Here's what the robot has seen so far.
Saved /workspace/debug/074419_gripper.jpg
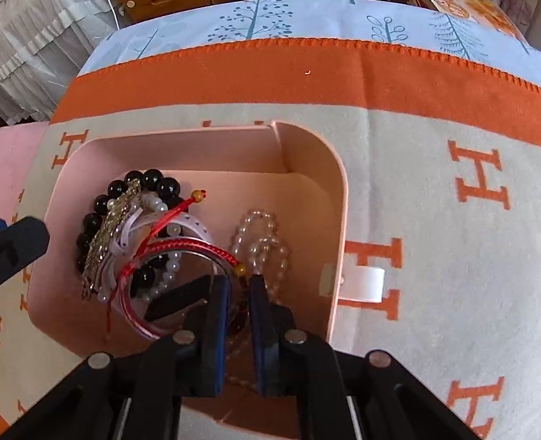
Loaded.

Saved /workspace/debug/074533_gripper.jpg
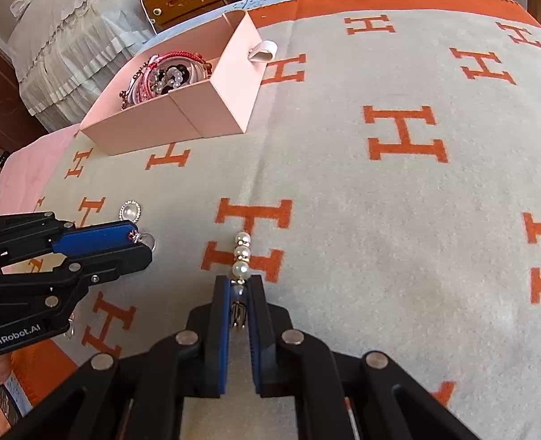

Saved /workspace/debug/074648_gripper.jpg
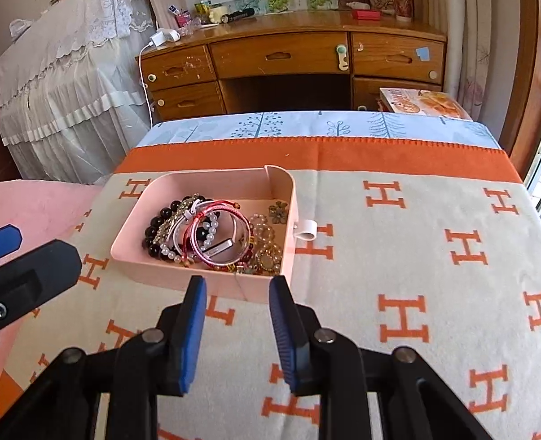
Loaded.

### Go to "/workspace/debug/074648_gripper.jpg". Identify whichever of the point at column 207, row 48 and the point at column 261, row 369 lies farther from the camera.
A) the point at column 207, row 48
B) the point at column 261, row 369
A

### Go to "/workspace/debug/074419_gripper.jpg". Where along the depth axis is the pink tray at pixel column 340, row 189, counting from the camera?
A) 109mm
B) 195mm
A

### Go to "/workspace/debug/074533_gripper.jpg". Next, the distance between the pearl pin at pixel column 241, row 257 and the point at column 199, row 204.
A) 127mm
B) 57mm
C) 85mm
B

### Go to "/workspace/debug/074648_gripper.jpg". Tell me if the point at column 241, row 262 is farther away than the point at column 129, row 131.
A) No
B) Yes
A

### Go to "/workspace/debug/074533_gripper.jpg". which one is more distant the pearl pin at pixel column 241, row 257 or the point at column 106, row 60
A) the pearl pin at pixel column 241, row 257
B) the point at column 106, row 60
B

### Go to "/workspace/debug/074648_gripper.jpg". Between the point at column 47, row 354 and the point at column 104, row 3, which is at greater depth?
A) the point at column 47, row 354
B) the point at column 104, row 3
B

